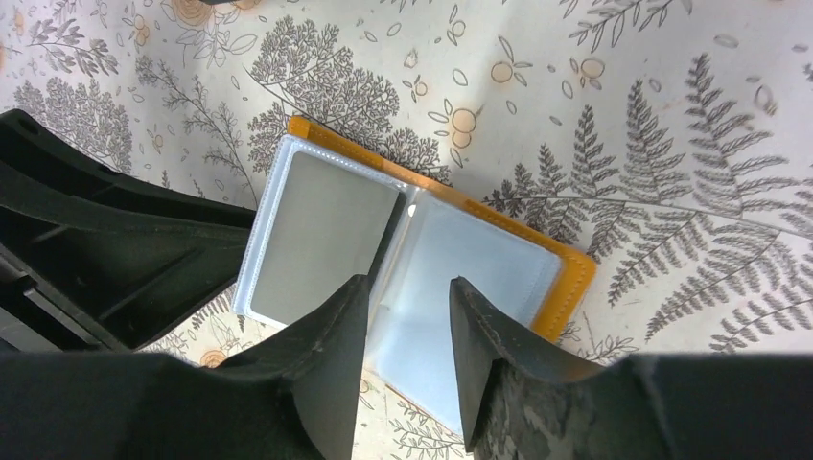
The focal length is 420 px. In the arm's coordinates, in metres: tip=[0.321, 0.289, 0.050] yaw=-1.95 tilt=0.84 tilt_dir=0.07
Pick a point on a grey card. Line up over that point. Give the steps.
Grey card: at (336, 206)
Spot straight below the gripper: (442, 267)
Gap right in the image ≈ -0.047 m
Gap up in the image ≈ 0.026 m
Image right, in the arm's axes = (cos(yaw), sin(yaw)) = (cos(-1.95), sin(-1.95)) = (-0.370, -0.929)
Image up, in the arm's axes = (-sin(yaw), cos(yaw)) = (0.929, -0.370)
Move = gap right × image right + gap up × image up = -0.047 × (-0.370, -0.929) + 0.026 × (0.929, -0.370) = (0.042, 0.034) m
New position = tip + move = (0.321, 0.289) + (0.042, 0.034) = (0.363, 0.323) m
Distance to move = √(0.042² + 0.034²) = 0.054 m
Lined up before moving (within 0.02 m)? 0.054 ≥ 0.02, so no
